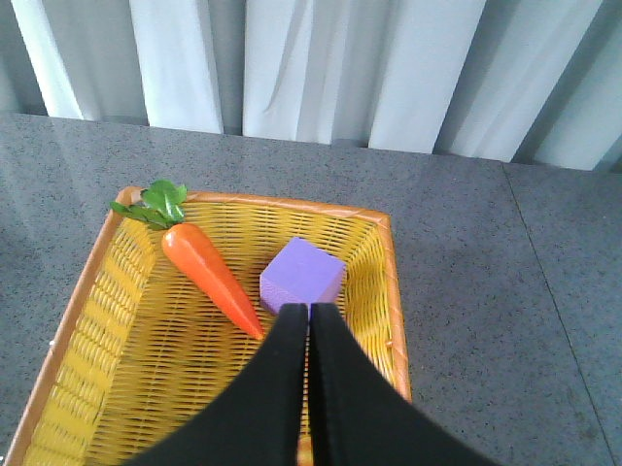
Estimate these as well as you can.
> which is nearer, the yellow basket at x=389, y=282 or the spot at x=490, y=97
The yellow basket at x=389, y=282.
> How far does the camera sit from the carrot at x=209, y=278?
46.4 cm.
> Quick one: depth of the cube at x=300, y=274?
45.5 cm.
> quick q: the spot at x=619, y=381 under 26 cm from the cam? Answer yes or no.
No.
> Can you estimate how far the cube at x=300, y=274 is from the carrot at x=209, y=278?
8.9 cm.
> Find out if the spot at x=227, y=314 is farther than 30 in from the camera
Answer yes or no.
No.
